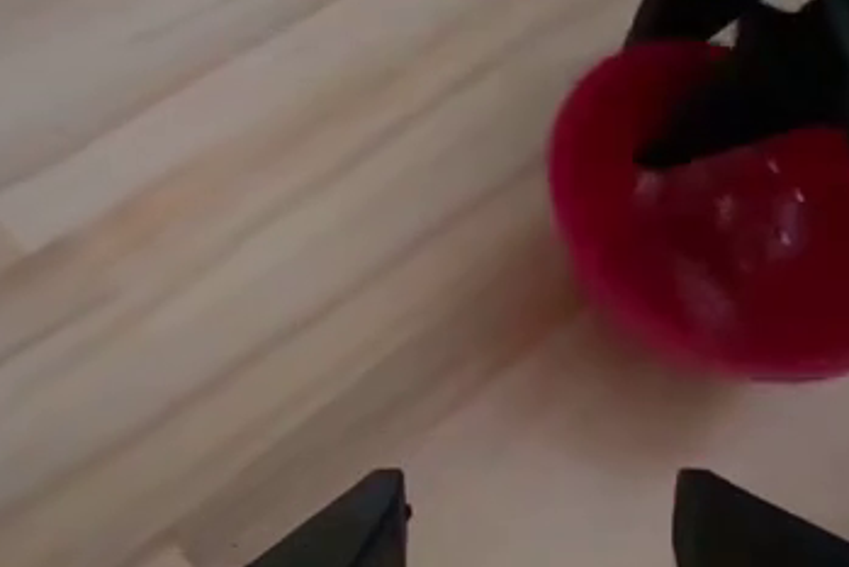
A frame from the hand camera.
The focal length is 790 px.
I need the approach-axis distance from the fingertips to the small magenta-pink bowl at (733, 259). About 16.7 centimetres along the axis.
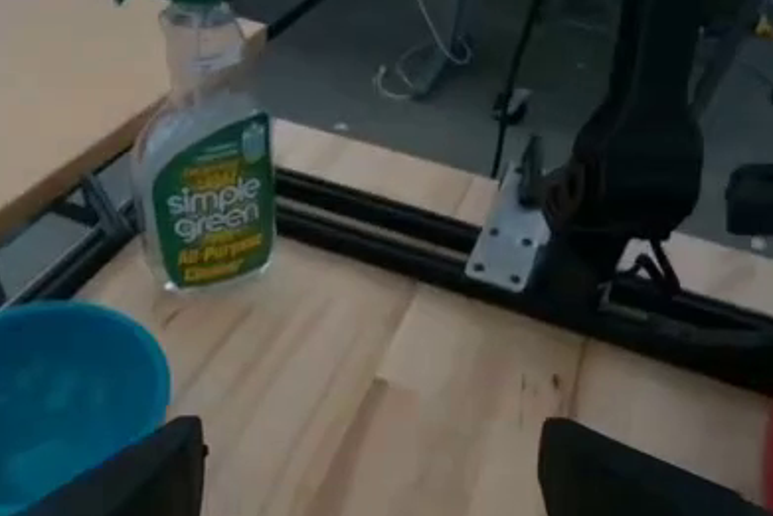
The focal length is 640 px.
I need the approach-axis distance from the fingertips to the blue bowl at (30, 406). About 28.1 centimetres along the axis.
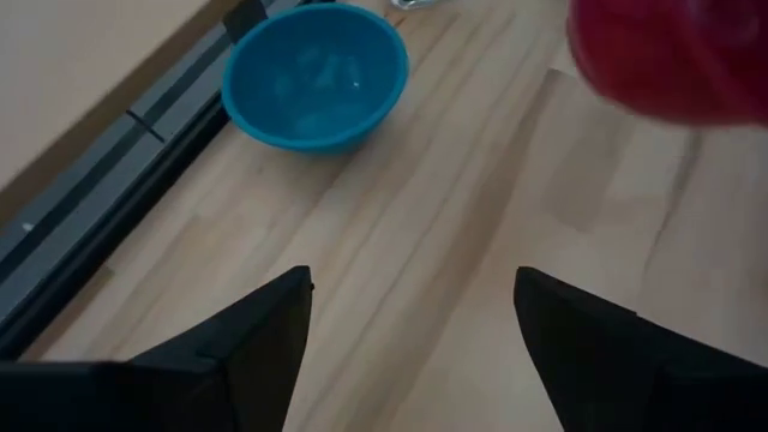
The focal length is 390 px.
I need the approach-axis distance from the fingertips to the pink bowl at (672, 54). About 2.9 centimetres along the axis.
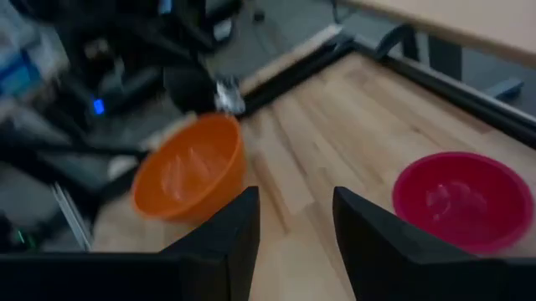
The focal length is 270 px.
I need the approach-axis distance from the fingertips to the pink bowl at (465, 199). About 17.0 centimetres along the axis.
